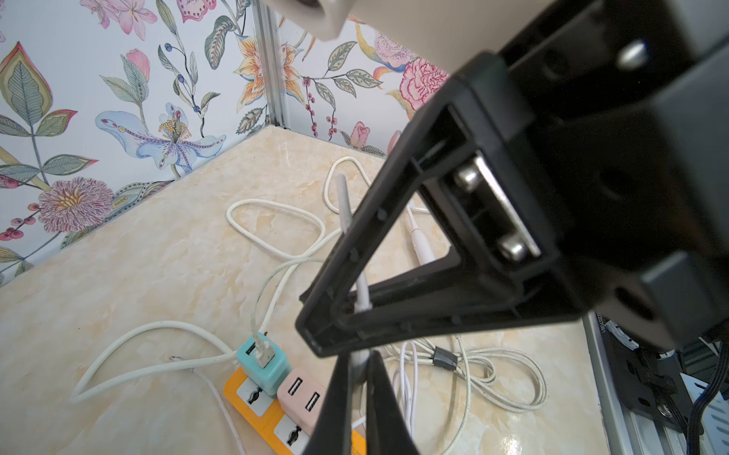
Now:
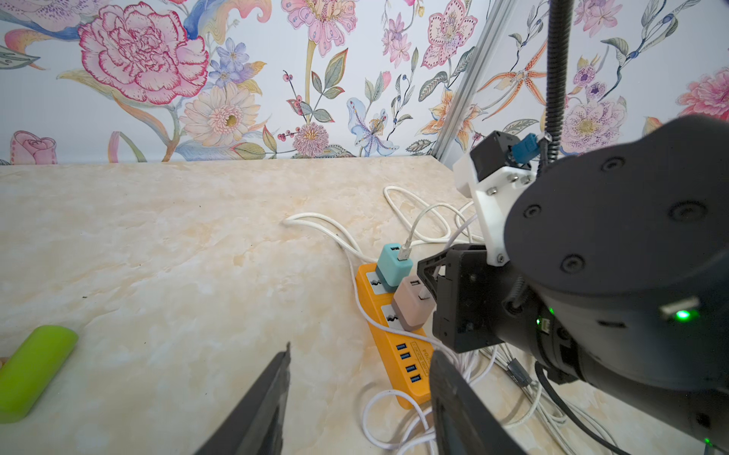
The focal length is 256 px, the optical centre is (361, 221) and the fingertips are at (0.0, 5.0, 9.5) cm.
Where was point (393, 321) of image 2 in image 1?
[297, 439]
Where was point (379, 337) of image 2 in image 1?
out of view
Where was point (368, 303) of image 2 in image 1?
[257, 434]
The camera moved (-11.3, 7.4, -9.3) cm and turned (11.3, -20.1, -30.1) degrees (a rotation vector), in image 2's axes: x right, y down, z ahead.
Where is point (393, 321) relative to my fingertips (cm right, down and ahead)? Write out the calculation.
In image 1: (297, 439)
Lens distortion: small
With the camera's turn undone = (297, 439) rotated by (-11.3, 20.1, 30.1) degrees = (260, 462)
Disparity in y = 462 - 321 = 141 px
Pixels from centre = 462 - 221 = 241 px
Depth = (focal length * move down - pixels from centre * move ahead) / disparity = (256 * 7.4 - 241 * (-9.3)) / 141 = (1894.4 - (-2241.3)) / 141 = 4135.7 / 141 = 29.3 cm
Right of the camera ~ 3.8 cm
Down from the camera ~ 10.7 cm
From the fingertips = (right, down, depth) - fingertips = (3.8, 10.7, 29.3) - (0.0, 5.0, 9.5) = (3.8, 5.7, 19.8) cm
Would the fingertips close on that exact spot? no
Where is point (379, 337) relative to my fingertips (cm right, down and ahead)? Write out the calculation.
In image 1: out of view, so can't triangulate
Estimated depth ~ 28.9 cm
Right of the camera ~ 2.1 cm
Down from the camera ~ 12.3 cm
From the fingertips = (right, down, depth) - fingertips = (2.1, 12.3, 28.9) - (0.0, 5.0, 9.5) = (2.1, 7.3, 19.4) cm
Would the fingertips close on that exact spot? no
